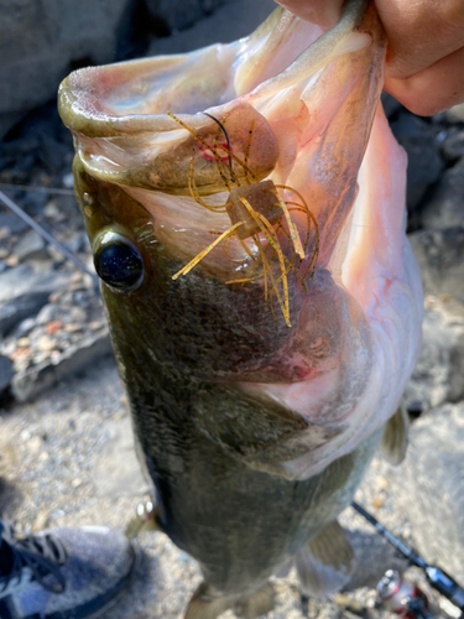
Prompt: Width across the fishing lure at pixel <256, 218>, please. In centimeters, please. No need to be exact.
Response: 4 cm.

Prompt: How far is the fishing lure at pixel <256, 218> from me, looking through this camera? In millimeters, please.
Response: 160 mm.

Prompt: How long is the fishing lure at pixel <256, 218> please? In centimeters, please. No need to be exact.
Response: 6 cm.

